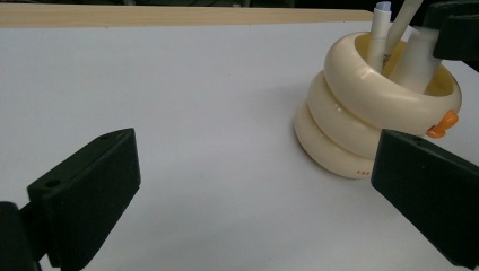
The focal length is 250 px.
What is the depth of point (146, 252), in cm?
15.7
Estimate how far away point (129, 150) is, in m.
0.08
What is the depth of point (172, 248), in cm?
16.2
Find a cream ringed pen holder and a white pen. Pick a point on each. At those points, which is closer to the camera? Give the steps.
Cream ringed pen holder: pixel (356, 104), depth ≈ 17.4 cm
White pen: pixel (381, 17), depth ≈ 19.6 cm
Compare the depths: 17.4 < 19.6
Closer to the camera: cream ringed pen holder
